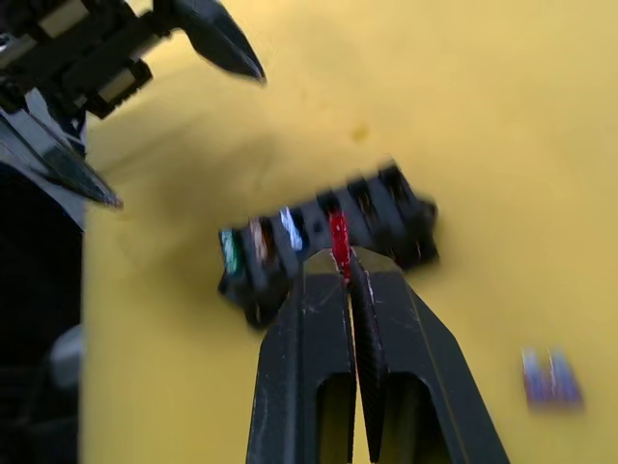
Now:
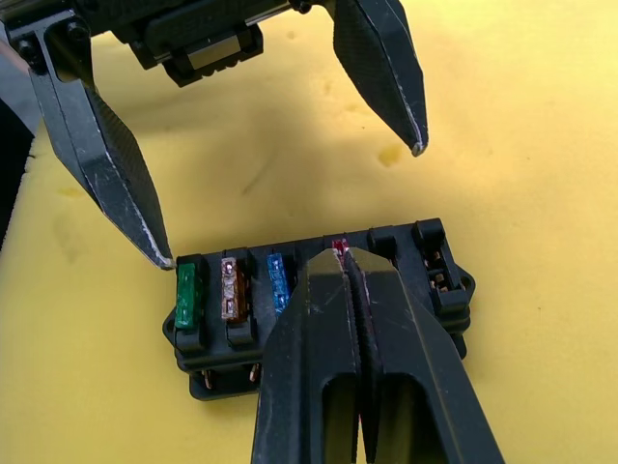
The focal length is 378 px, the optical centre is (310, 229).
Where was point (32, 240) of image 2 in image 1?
[106, 254]
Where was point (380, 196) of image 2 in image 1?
[356, 163]
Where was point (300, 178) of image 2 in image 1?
[294, 164]
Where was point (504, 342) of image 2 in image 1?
[463, 240]
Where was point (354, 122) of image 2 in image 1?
[327, 116]
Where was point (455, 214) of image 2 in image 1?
[413, 161]
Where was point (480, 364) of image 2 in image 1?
[448, 259]
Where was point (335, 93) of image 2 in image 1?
[308, 97]
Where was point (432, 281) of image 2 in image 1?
[395, 203]
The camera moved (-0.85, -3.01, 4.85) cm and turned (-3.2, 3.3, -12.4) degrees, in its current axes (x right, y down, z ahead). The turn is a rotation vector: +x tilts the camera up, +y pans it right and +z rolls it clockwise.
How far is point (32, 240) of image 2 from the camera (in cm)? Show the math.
In image 1: (106, 254)
Lens distortion: small
Without the rotation = (106, 254) rotated by (3.2, -3.3, 12.4) degrees = (79, 185)
Shift in y = 185 - 240 = -55 px
Pixels from centre = 185 - 229 = -44 px
Depth = (focal length × move down - pixels from centre × move ahead) / shift = (378 × (-3.01) - (-44) × 4.85) / (-55) = (-1137.78 - (-213.4)) / (-55) = -924.38 / (-55) = 16.8 cm
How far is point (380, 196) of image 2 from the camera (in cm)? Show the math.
In image 1: (356, 163)
Lens distortion: small
Without the rotation = (356, 163) rotated by (3.2, -3.3, 12.4) degrees = (350, 151)
Shift in y = 151 - 196 = -45 px
Pixels from centre = 151 - 229 = -78 px
Depth = (focal length × move down - pixels from centre × move ahead) / shift = (378 × (-3.01) - (-78) × 4.85) / (-45) = (-1137.78 - (-378.3)) / (-45) = -759.48 / (-45) = 16.9 cm
